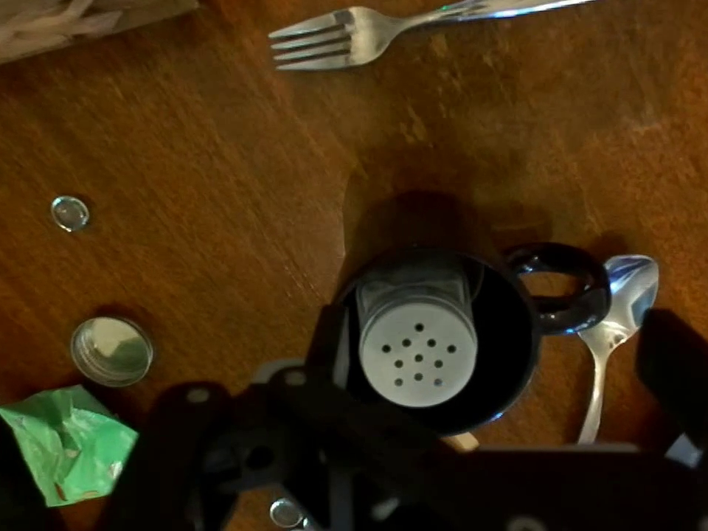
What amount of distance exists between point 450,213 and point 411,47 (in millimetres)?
83

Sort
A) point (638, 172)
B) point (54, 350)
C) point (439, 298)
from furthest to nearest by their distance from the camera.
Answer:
point (54, 350) → point (638, 172) → point (439, 298)

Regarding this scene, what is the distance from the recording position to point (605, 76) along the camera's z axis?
0.827 feet

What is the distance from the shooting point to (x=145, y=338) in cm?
31.1

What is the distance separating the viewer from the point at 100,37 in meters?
0.262

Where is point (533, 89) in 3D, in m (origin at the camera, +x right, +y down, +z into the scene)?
(0.087, -0.085, 0.256)

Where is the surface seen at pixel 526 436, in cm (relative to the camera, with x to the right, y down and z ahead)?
(10.4, 10.3, 31.9)

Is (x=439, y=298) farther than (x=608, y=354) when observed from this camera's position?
No

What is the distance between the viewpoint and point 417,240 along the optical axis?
193 millimetres

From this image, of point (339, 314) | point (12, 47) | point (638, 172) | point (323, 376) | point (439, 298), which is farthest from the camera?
point (638, 172)

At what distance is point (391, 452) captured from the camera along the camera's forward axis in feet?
0.280

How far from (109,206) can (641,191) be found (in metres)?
0.275

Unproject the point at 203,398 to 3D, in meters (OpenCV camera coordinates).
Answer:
(-0.029, 0.026, 0.108)

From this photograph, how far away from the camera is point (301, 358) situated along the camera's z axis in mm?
314

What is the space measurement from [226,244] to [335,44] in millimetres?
117

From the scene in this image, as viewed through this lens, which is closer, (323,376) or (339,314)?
(323,376)

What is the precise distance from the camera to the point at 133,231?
0.296 m

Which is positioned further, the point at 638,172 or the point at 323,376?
the point at 638,172

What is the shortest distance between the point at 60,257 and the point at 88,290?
22 mm

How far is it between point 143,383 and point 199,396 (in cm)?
24.2

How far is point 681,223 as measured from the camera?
0.891ft

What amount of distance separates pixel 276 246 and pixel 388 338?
0.126 meters

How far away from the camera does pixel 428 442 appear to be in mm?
88
